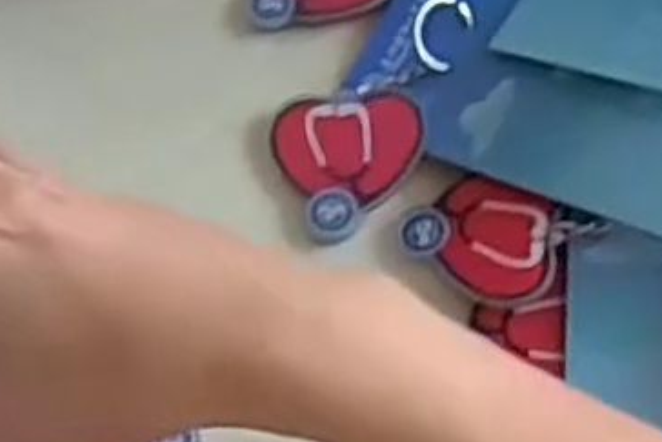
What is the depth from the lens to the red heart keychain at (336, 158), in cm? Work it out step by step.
Opposite edges: (343, 96), (343, 243)
True size across the line of sight ≈ 4.9 cm
Size in the image = 243 − 96 = 147 px
Focal length ≈ 1380 px
Depth = focal length × true size ÷ size in the image = 1380 × 4.9 ÷ 147 = 46.0 cm
